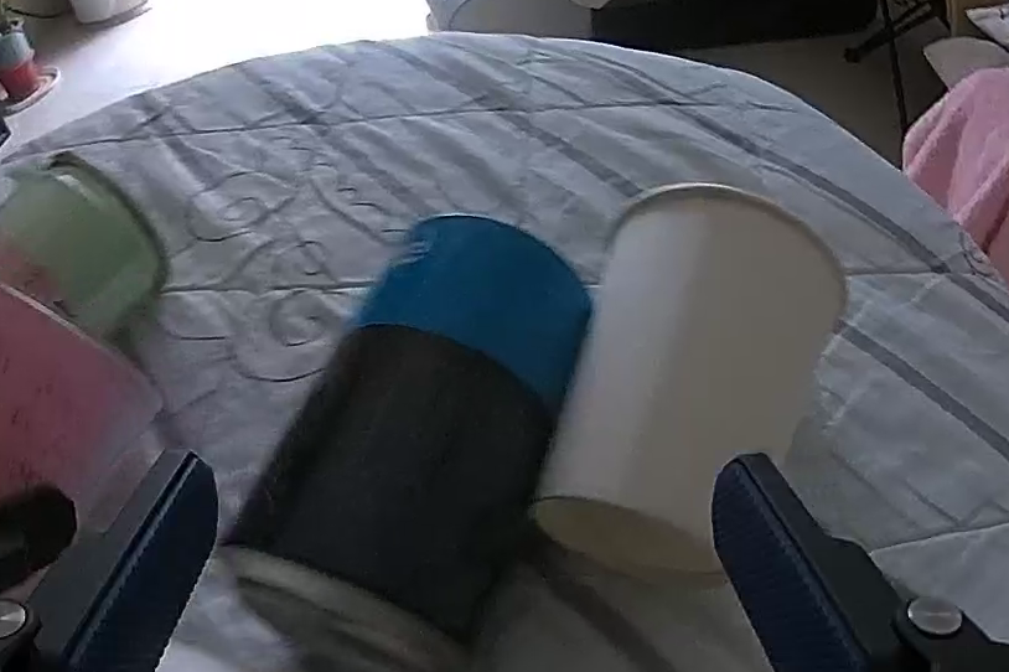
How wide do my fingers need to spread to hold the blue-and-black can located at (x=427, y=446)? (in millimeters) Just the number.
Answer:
60
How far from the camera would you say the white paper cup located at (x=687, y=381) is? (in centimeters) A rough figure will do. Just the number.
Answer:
17
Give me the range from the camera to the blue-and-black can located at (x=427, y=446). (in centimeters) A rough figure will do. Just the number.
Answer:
16
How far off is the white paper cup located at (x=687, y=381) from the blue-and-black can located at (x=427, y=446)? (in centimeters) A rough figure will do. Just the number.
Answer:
6
